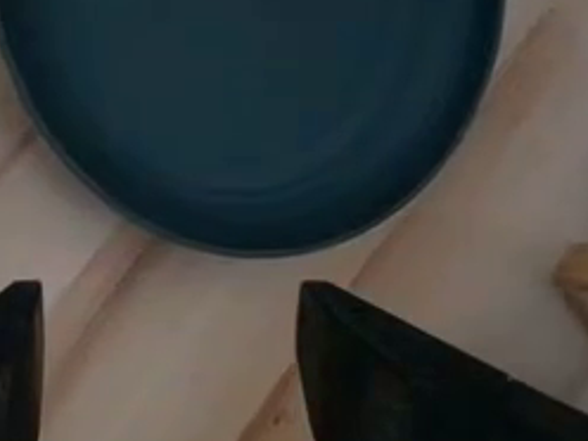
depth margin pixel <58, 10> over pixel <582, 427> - 167 millimeters
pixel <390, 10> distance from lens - 311 millimeters
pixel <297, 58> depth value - 293 millimeters
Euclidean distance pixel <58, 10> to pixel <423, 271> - 186 millimeters
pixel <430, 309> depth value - 346 millimeters
